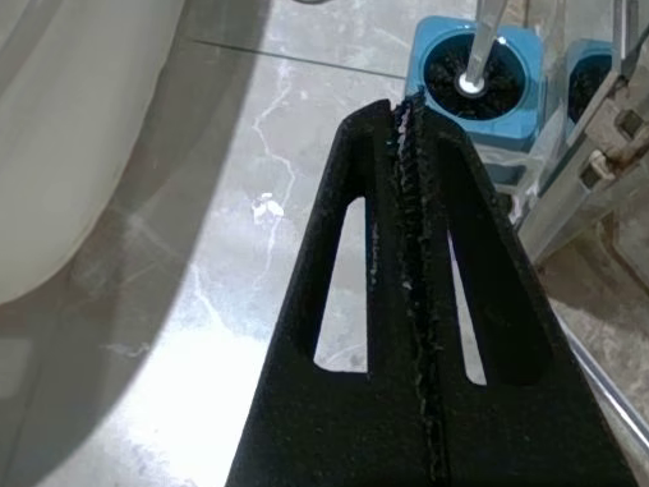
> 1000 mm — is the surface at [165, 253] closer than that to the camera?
Yes.
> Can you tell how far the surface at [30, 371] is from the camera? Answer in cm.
70.7 cm.
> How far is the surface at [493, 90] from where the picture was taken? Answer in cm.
61.9 cm.
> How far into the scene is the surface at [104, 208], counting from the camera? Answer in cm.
75.1 cm.
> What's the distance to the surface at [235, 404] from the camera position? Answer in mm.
704 mm.
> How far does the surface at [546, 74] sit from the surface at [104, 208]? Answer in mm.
408 mm.
